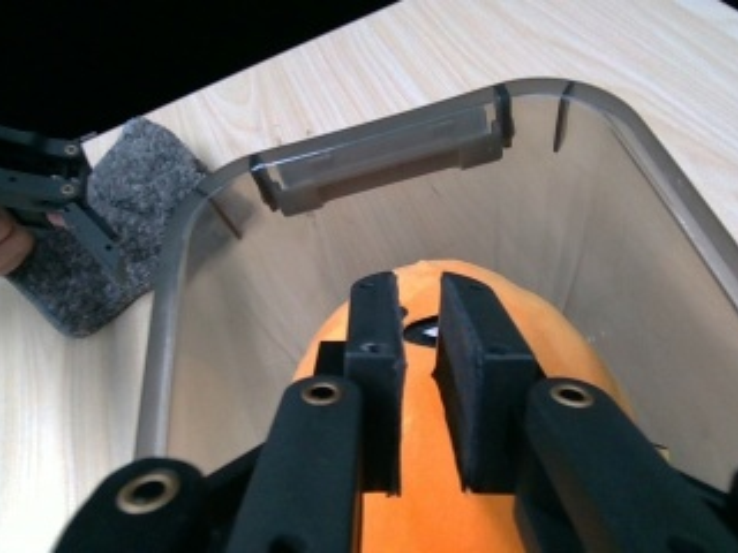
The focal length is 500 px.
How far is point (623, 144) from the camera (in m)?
0.16
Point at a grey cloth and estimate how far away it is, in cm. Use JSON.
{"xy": [148, 173], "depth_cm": 34.9}
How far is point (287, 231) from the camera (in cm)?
20.9
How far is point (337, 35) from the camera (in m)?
0.45
